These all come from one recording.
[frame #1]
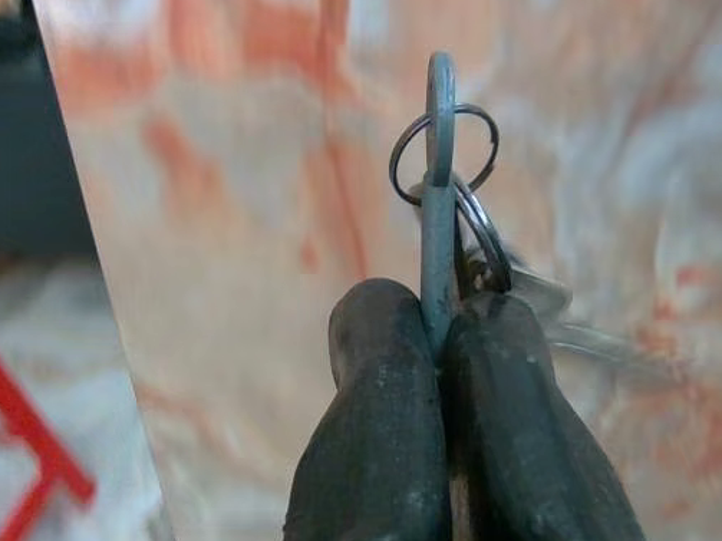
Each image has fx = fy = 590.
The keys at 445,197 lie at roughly 93 millimeters from the camera.
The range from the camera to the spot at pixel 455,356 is 80 millimeters.
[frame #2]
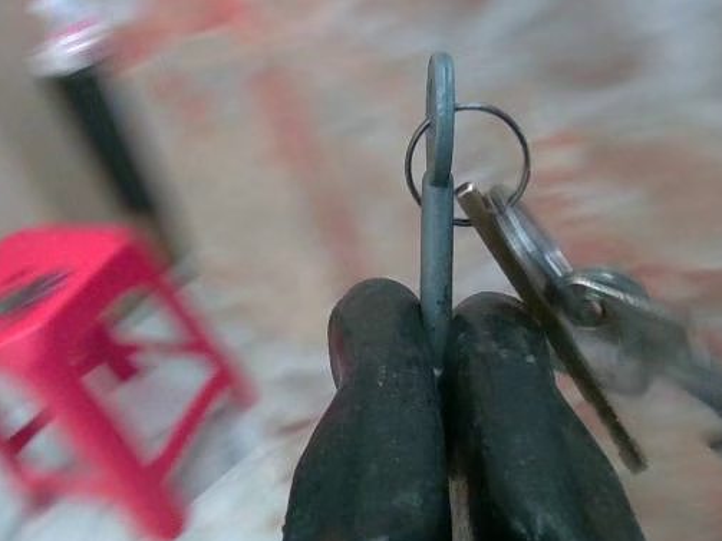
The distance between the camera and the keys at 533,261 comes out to 95 millimeters.
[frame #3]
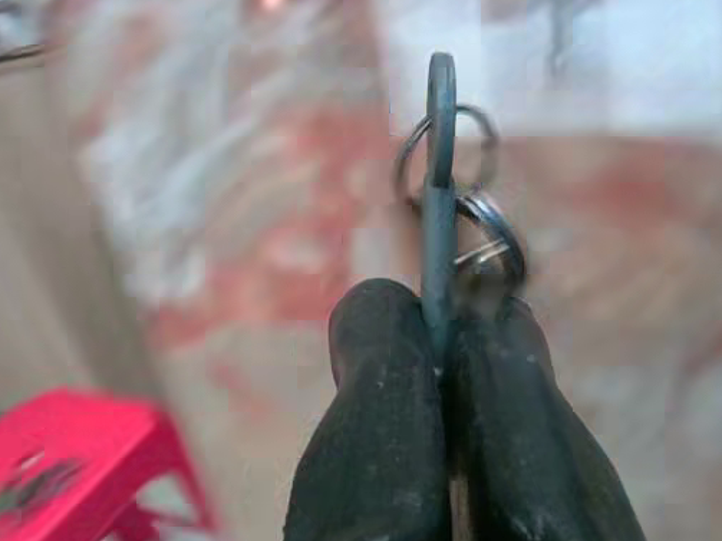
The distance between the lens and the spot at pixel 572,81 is 192 millimeters.
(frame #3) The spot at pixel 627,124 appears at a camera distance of 191 millimeters.
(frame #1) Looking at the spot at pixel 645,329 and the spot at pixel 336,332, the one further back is the spot at pixel 645,329.
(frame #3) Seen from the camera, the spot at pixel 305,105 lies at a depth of 240 millimeters.
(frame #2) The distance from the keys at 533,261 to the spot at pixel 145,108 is 370 millimeters.
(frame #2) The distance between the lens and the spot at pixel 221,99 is 382 millimeters.
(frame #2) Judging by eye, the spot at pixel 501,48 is 309 millimeters from the camera.
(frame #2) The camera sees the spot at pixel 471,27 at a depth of 307 millimeters.
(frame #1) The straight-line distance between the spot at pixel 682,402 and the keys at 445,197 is 293 millimeters.
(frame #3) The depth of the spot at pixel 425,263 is 91 millimeters.
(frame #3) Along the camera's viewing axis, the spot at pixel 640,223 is 205 millimeters out.
